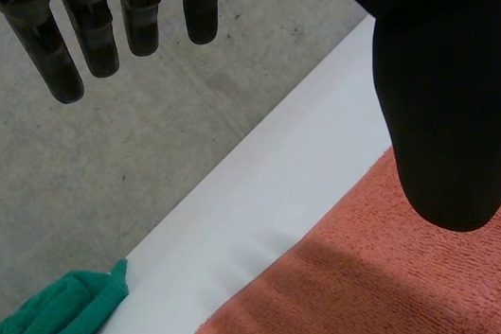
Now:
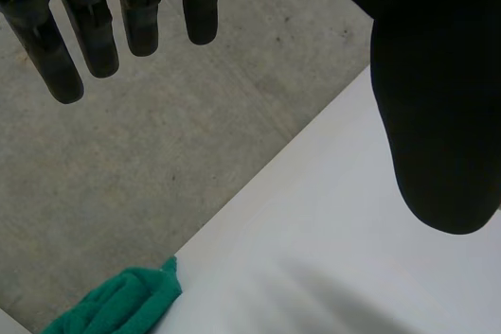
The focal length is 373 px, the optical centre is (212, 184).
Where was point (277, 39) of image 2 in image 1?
[227, 36]
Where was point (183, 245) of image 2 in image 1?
[134, 247]
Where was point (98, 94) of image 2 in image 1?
[41, 90]
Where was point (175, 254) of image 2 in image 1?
[126, 256]
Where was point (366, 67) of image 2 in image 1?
[318, 65]
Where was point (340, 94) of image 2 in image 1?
[291, 92]
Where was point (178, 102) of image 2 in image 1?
[127, 100]
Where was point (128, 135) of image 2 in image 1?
[74, 134]
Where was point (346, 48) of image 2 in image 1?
[296, 47]
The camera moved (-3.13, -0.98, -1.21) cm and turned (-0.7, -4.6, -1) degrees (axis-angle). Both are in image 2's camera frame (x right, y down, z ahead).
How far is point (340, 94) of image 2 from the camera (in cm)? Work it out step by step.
Same point in image 1: (291, 92)
Lens distortion: small
With the camera's turn undone = (291, 92) rotated by (0.7, 4.6, 1) degrees = (325, 87)
Shift in x = 325 - 340 = -15 px
Pixels from centre = 325 - 212 = 113 px
Depth = (focal length · move right - pixels from centre · move ahead) / shift = (373 · (-3.13) - 113 · (-1.21)) / (-15) = (-1167.49 - (-136.73)) / (-15) = -1030.76 / (-15) = 68.7 cm
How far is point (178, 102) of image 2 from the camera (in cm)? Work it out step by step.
Same point in image 1: (127, 100)
Lens distortion: small
With the camera's turn undone = (127, 100) rotated by (0.7, 4.6, 1) degrees = (159, 95)
Shift in x = 159 - 178 = -19 px
Pixels from centre = 159 - 212 = -53 px
Depth = (focal length · move right - pixels from centre · move ahead) / shift = (373 · (-3.13) - (-53) · (-1.21)) / (-19) = (-1167.49 - 64.13) / (-19) = -1231.62 / (-19) = 64.8 cm
